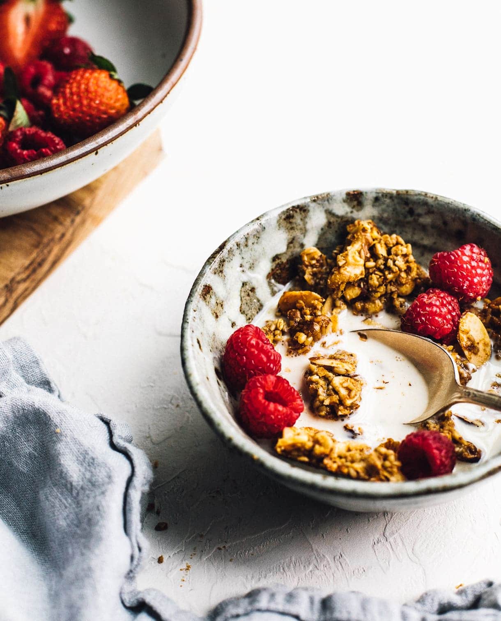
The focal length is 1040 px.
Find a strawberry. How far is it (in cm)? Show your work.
Location: (90, 99)
Edges: (59, 127), (116, 76)
Apparent size = √((116 − 59)² + (127 − 76)²) = 76 px
Physical size ≈ 3.1 cm
Depth = focal length × physical size ÷ apparent size = 1040 × 3.1 ÷ 76 = 42.4 cm
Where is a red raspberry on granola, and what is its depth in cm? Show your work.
Location: (249, 356)
Edges: (228, 385), (265, 334)
Apparent size = √((265 − 228)² + (385 − 334)²) = 63 px
Physical size ≈ 2.1 cm
Depth = focal length × physical size ÷ apparent size = 1040 × 2.1 ÷ 63 = 34.7 cm
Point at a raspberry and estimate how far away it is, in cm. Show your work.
Location: (463, 272)
Edges: (429, 264), (492, 279)
Apparent size = √((492 − 429)² + (279 − 264)²) = 65 px
Physical size ≈ 2.2 cm
Depth = focal length × physical size ÷ apparent size = 1040 × 2.2 ÷ 65 = 35.2 cm
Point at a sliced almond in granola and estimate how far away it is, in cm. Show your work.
Location: (474, 339)
Edges: (465, 312), (481, 364)
Apparent size = √((481 − 465)² + (364 − 312)²) = 54 px
Physical size ≈ 1.9 cm
Depth = focal length × physical size ÷ apparent size = 1040 × 1.9 ÷ 54 = 36.6 cm
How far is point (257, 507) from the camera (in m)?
0.347
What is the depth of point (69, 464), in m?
0.337
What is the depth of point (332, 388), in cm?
34.6
